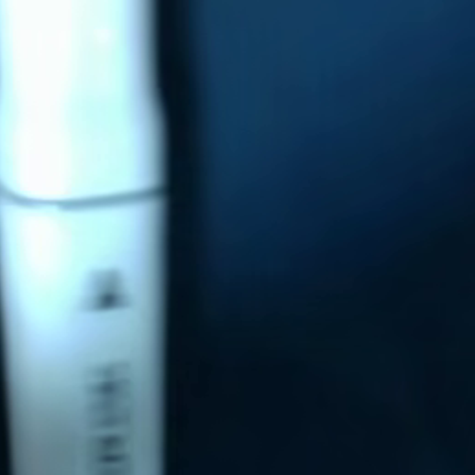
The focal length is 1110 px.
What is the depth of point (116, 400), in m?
0.11
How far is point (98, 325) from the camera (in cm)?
10.9
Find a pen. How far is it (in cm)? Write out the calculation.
Location: (74, 373)
Opposite edges: (2, 354), (163, 348)
Span in the image = √((163 - 2)² + (354 - 348)²) = 161 px
Actual span ≈ 1.7 cm
Distance = focal length · actual span / span in the image = 1110 · 1.7 / 161 = 11.7 cm
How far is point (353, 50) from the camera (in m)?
0.12
